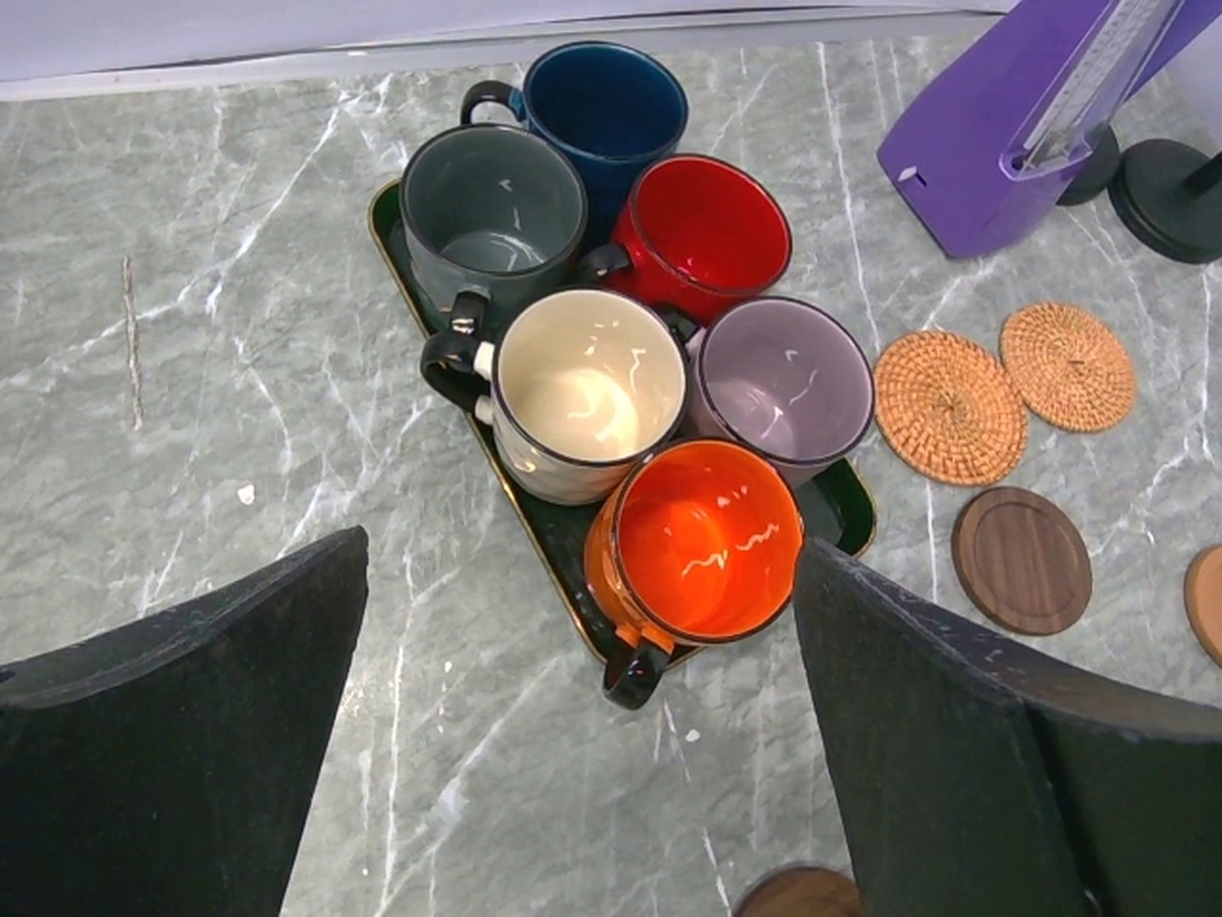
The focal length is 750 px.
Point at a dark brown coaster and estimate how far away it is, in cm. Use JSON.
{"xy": [799, 889], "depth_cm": 35.7}
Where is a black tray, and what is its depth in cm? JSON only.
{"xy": [837, 505], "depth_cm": 43.1}
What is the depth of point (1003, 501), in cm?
45.1
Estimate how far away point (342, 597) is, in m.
0.136
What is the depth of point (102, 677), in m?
0.077
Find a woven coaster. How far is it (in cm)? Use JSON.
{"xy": [948, 411], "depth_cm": 47.0}
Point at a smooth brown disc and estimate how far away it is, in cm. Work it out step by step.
Location: (1020, 554)
Opposite edges: (986, 491), (1056, 631)
Span in pixels = √((1056 − 986)² + (631 − 491)²) = 157 px
True span ≈ 8.9 cm
Distance = focal length × true span ÷ span in pixels = 750 × 8.9 ÷ 157 = 42.5 cm
